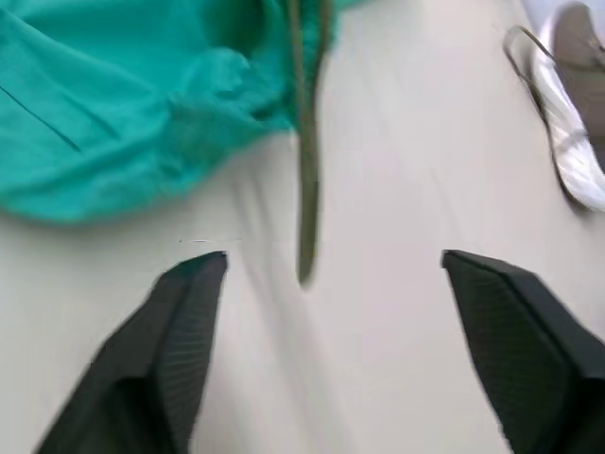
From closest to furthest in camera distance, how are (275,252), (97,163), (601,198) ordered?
(97,163)
(275,252)
(601,198)

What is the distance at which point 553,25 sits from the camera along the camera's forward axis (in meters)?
0.494

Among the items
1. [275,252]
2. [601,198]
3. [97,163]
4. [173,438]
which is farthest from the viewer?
[601,198]

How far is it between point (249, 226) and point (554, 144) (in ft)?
1.575

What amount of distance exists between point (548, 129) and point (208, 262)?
1.861 ft

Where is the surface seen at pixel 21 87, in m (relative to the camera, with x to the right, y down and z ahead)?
(-0.108, -0.054, 0.142)

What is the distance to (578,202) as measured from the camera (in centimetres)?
49.8

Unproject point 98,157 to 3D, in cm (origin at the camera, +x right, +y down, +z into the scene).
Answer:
(-8.0, -2.8, 14.6)

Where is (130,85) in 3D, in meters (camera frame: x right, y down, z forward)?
(-0.076, -0.064, 0.166)

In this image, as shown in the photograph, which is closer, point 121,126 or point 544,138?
point 121,126

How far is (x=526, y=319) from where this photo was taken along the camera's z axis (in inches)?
2.61

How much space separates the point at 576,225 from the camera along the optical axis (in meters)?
0.476

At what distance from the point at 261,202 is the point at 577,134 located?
18.41 inches

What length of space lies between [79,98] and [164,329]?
0.438ft

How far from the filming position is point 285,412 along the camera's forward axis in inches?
7.08

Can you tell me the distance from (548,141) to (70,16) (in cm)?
55.6

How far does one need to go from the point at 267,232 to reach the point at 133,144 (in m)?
0.080

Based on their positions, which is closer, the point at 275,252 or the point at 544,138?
the point at 275,252

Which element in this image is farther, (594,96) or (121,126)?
(594,96)

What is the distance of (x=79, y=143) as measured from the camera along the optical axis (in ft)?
0.479

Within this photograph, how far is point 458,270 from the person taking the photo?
0.095 m

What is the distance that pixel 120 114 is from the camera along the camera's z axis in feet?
0.517

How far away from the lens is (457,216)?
32.1 cm
